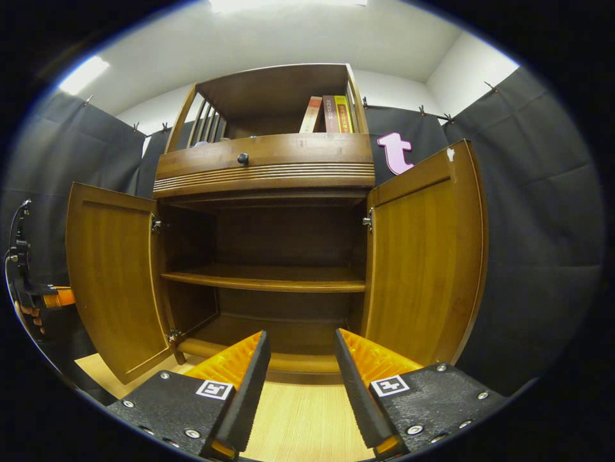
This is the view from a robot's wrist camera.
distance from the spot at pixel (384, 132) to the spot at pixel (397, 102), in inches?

Best guess: 34.3 in.

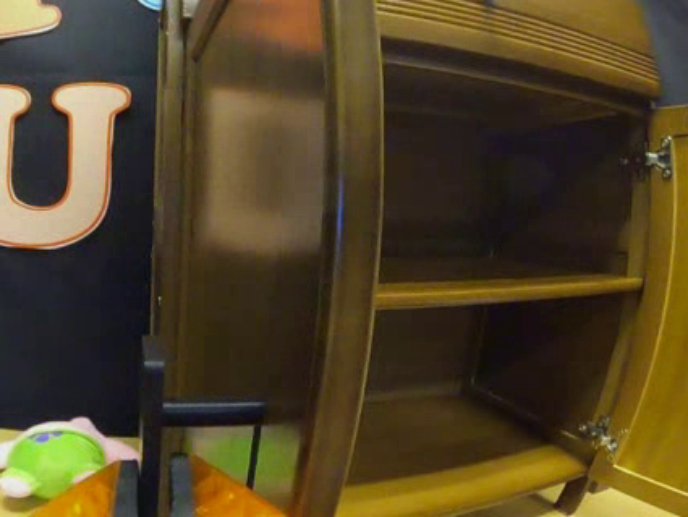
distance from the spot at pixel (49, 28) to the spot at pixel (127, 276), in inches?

Best guess: 20.8 in.

